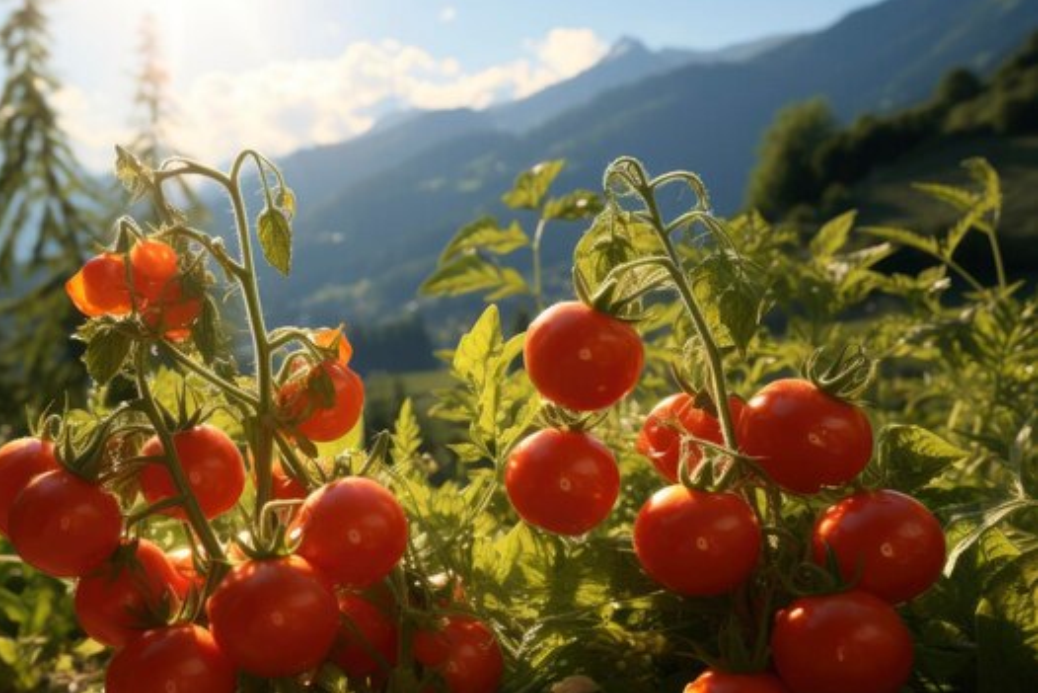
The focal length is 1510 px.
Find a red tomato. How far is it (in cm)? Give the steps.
Position in the image: (841, 650)
Edges: (772, 638), (912, 664)
Apparent size = sqrt((912 - 772)**2 + (664 - 638)**2) = 142 px
Actual size ~ 5.9 cm
Depth = focal length * actual size / apparent size = 1510 * 5.9 / 142 = 62.7 cm
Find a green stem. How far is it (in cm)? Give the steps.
Position in the image: (257, 348)
Edges: (241, 154), (261, 510)
Apparent size = sqrt((261 - 241)**2 + (510 - 154)**2) = 357 px
Actual size ~ 15.2 cm
Depth = focal length * actual size / apparent size = 1510 * 15.2 / 357 = 64.3 cm
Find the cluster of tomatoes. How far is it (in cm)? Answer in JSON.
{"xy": [235, 585], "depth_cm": 62.5}
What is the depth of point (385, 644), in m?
0.66
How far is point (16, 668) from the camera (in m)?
0.89
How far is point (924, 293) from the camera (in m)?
0.87
